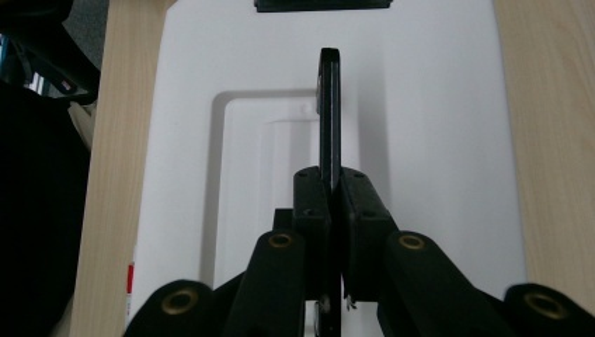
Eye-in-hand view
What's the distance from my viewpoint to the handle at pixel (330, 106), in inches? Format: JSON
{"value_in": 4.2}
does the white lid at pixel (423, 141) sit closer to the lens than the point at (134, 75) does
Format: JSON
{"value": true}
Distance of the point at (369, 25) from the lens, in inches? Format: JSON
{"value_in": 6.5}
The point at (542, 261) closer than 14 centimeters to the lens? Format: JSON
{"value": false}
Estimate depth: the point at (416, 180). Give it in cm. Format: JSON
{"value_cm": 13.9}
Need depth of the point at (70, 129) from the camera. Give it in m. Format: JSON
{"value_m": 0.418}
